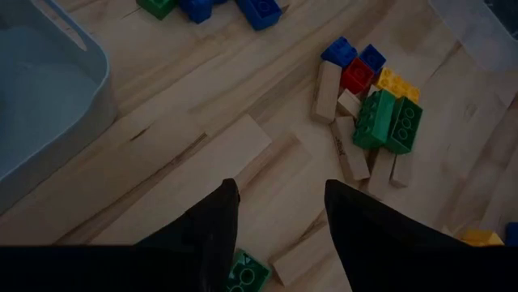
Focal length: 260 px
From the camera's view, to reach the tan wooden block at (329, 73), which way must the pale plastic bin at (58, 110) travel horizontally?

Right.

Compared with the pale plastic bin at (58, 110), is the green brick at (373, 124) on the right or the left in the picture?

Right.

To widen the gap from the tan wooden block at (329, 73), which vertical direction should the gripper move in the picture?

Down.

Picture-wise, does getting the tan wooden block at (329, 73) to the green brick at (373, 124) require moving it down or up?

Down.

